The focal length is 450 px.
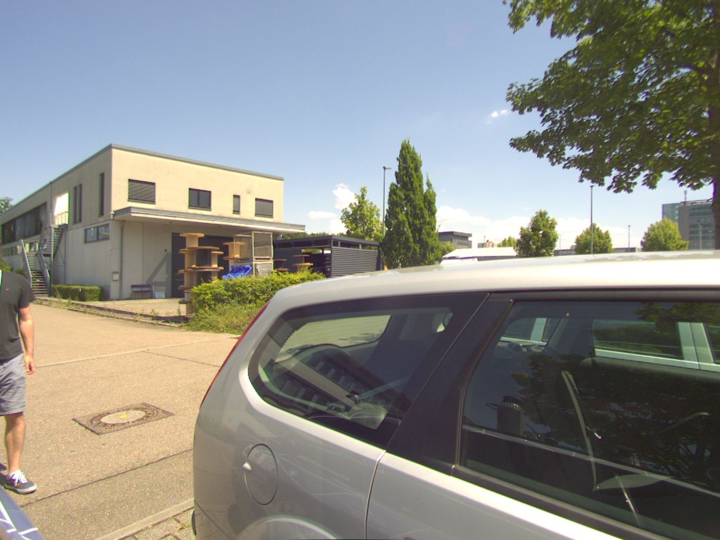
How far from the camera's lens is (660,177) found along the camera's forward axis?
32.8 ft

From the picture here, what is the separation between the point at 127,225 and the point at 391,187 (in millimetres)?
16277

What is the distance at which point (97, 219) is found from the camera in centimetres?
2810

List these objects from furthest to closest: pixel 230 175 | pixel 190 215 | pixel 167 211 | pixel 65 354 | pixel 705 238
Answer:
pixel 230 175 → pixel 167 211 → pixel 190 215 → pixel 65 354 → pixel 705 238

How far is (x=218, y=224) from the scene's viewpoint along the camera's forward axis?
2809cm

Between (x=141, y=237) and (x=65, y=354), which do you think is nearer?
(x=65, y=354)

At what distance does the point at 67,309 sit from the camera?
2244 centimetres

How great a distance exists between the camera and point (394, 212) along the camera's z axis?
88.7 ft

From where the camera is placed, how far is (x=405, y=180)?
89.2ft

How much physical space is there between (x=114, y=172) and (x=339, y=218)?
52.6ft

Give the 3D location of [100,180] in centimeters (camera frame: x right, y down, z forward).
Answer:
(-1657, -557, 2820)

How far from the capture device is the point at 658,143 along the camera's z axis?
809 centimetres

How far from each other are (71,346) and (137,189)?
20158 millimetres

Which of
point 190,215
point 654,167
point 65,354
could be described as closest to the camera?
point 65,354

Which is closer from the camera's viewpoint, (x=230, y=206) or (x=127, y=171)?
(x=127, y=171)

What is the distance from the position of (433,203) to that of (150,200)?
58.0 feet

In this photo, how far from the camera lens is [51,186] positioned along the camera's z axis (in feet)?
123

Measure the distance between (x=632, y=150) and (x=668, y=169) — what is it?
177 centimetres

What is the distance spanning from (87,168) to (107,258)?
7717 mm

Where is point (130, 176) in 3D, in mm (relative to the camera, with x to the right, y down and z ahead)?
(-14055, -5585, 27125)

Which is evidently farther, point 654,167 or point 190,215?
point 190,215

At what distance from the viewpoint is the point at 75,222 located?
104ft

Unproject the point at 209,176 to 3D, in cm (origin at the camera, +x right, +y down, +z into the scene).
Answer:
(-1044, -634, 3081)
